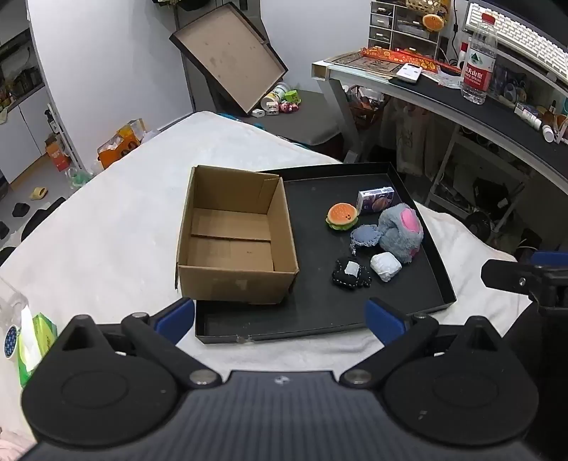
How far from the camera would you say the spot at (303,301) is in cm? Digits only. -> 41.1
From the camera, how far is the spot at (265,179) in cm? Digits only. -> 45.5
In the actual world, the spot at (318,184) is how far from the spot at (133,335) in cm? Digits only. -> 54.0
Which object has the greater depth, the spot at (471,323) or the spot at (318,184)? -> spot at (318,184)
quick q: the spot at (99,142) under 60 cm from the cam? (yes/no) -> no
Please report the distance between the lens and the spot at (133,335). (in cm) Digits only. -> 7.4
